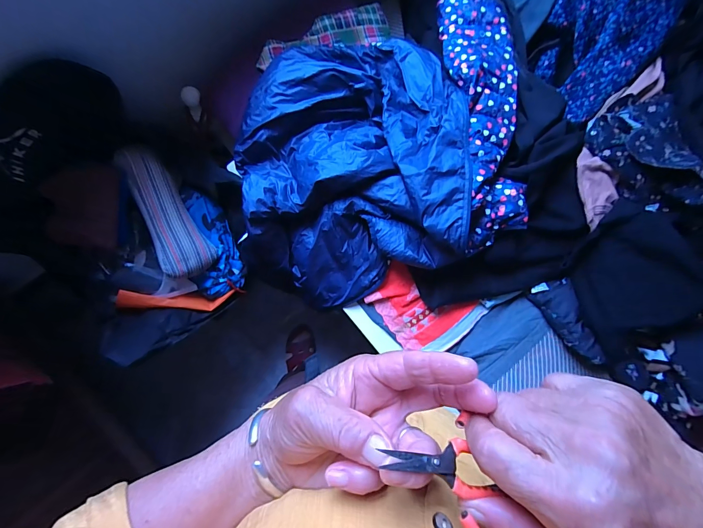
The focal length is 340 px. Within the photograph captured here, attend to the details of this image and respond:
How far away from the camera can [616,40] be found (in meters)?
0.676

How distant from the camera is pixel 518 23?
0.700 metres

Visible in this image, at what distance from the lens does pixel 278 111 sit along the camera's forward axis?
2.095 feet

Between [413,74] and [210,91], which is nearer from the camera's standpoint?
[413,74]

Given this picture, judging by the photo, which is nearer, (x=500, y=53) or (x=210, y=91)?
(x=500, y=53)

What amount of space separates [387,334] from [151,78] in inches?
30.32

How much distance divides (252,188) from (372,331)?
0.401 m

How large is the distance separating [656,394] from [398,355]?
84.2 cm

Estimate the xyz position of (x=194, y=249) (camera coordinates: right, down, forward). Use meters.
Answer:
(-0.352, -0.033, 0.754)

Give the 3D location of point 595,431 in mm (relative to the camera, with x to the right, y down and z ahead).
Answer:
(104, 72, 144)

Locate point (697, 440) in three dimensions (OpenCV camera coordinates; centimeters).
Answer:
(87.4, 44.7, 85.0)

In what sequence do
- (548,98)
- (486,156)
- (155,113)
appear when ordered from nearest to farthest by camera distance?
(486,156), (548,98), (155,113)

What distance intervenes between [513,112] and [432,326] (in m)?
0.460

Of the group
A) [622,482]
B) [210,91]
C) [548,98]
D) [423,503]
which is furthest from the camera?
[210,91]

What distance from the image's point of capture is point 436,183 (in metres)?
0.594

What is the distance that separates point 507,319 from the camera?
76.0 cm

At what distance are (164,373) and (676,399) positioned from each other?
1.447m

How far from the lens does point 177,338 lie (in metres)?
0.742

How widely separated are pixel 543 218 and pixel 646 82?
0.349 meters

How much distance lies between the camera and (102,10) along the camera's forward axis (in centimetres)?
63.6

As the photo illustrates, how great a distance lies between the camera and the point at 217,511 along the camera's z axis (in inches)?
8.71

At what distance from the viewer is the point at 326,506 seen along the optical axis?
0.189m
